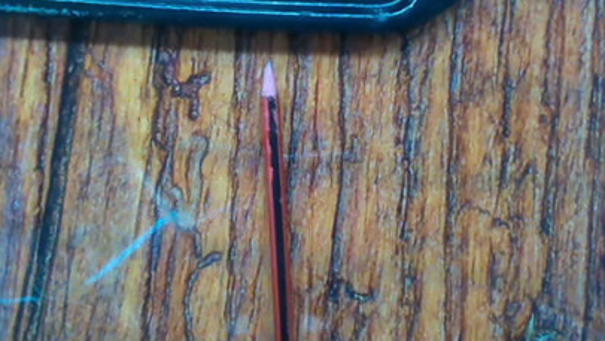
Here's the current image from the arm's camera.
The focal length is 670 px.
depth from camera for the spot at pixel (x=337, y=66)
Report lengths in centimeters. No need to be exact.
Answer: 27 cm
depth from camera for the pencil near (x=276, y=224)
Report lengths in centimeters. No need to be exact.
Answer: 27 cm
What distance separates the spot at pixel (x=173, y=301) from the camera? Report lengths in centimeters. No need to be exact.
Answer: 27 cm
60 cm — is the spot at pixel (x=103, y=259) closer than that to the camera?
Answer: yes
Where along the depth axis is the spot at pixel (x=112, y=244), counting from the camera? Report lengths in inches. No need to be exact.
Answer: 10 in
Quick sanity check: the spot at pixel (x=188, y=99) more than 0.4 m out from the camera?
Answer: no
